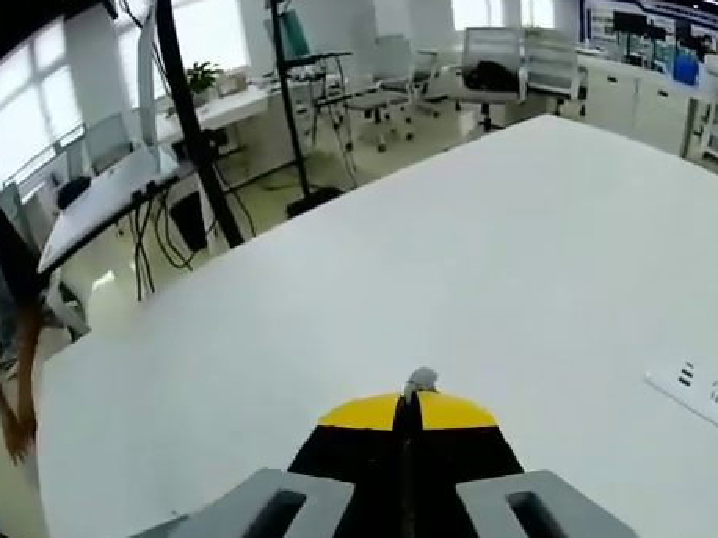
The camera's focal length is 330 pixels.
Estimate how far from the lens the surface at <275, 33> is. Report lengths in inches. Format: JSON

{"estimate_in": 47.9}

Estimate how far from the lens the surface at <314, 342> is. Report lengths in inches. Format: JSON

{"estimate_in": 11.7}

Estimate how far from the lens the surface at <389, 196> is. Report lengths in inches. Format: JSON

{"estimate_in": 18.7}

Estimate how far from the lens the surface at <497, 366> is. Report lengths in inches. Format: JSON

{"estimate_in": 9.5}

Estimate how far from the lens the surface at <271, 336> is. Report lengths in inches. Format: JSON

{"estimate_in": 12.2}

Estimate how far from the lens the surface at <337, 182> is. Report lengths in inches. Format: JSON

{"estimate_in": 93.7}

